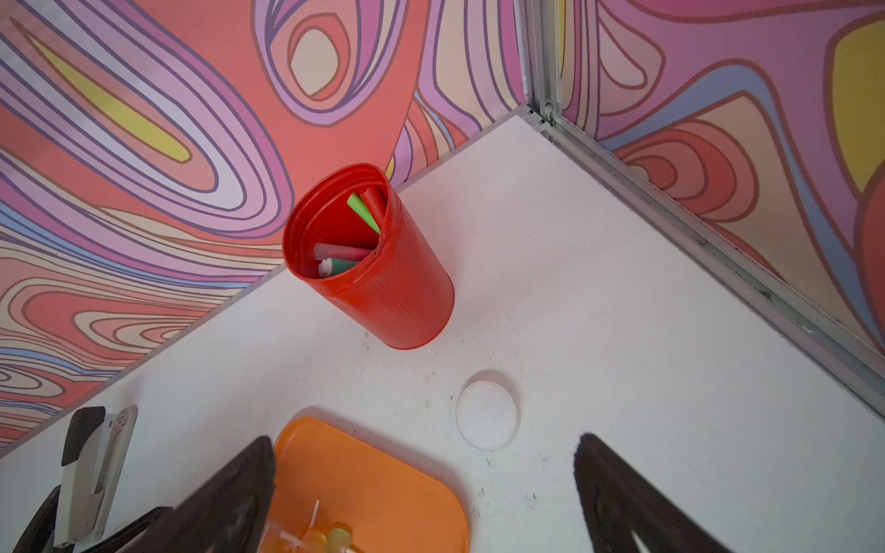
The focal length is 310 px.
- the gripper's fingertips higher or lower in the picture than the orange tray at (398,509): higher
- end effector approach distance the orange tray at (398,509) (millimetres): 95
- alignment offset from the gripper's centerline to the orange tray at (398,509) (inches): 1.1 to the left, 8.1 down
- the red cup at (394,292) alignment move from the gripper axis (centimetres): 2.9 to the left, 3.9 down
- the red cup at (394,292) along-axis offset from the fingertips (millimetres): 162
